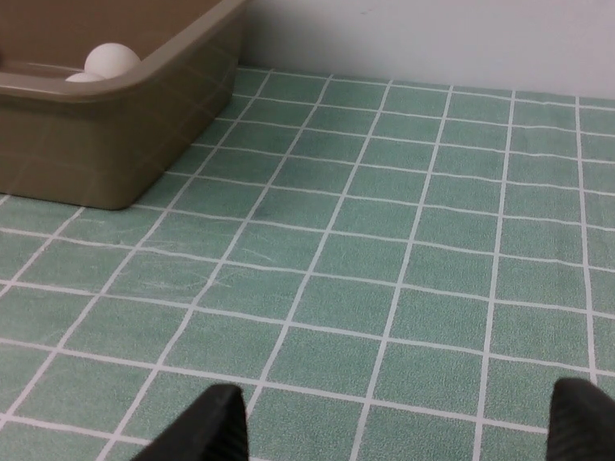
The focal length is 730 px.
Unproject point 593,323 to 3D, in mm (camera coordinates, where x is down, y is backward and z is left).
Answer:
(46, -347, -139)

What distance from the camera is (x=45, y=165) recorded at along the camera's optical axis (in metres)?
0.423

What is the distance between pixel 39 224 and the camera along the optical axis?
0.431m

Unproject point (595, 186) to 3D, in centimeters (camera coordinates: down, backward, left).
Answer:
(-2.8, -44.8, -18.1)

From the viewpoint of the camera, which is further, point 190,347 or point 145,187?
point 145,187

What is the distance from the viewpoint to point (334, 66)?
1.959 feet

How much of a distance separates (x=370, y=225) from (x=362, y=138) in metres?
0.106

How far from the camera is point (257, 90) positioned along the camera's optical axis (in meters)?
0.575

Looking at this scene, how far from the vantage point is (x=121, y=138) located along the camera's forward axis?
403mm

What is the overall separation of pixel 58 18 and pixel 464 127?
320 millimetres

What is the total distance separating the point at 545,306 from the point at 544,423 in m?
0.076

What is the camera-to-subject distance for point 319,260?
0.395m

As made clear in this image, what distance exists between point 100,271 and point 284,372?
125mm

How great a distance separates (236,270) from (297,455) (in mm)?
125

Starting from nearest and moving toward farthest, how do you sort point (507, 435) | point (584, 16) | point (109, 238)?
point (507, 435) < point (109, 238) < point (584, 16)

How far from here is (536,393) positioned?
0.312 m

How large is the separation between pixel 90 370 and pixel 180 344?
40 millimetres

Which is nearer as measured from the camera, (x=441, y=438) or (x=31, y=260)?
(x=441, y=438)

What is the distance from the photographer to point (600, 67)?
539 millimetres

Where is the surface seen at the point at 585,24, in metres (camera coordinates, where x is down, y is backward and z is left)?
(-0.151, -0.524, -0.203)

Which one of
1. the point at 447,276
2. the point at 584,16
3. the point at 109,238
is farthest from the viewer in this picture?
the point at 584,16

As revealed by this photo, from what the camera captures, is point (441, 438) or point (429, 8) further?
point (429, 8)

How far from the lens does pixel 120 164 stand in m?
0.415
